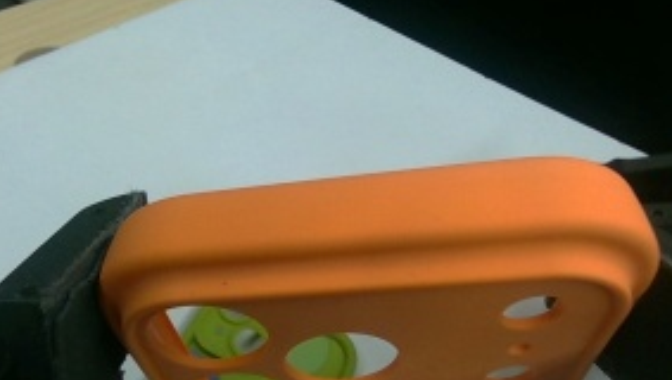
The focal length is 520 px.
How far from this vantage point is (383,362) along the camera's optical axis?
0.826ft

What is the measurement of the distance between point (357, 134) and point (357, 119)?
1.5cm

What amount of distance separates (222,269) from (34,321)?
2.4 centimetres

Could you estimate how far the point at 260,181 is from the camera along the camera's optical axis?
31.3 cm

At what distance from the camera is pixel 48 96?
1.045 feet

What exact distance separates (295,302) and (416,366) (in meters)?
0.026

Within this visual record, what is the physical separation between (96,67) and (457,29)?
0.570 metres

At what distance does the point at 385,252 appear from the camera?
6.3 cm

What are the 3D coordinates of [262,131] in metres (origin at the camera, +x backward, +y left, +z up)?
(-0.346, 0.050, 0.039)

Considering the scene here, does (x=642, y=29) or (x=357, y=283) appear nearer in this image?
(x=357, y=283)

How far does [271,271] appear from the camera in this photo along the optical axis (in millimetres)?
64

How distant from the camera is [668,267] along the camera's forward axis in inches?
2.87

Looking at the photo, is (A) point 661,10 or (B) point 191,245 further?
(A) point 661,10

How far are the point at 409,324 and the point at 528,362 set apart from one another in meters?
0.023

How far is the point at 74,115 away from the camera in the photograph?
0.313 m

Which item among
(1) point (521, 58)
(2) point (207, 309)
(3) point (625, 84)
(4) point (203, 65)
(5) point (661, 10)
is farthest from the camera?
(1) point (521, 58)

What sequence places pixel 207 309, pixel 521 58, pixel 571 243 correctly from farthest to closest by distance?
pixel 521 58
pixel 207 309
pixel 571 243

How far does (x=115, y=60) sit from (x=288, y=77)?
5.00 inches

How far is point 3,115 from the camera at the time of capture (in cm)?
29.8

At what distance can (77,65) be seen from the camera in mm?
345

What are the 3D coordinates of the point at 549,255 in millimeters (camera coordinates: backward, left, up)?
(-62, -25, -8)

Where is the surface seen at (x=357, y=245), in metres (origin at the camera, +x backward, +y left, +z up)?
(-0.062, -0.002, -0.007)

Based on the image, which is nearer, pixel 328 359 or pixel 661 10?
pixel 328 359
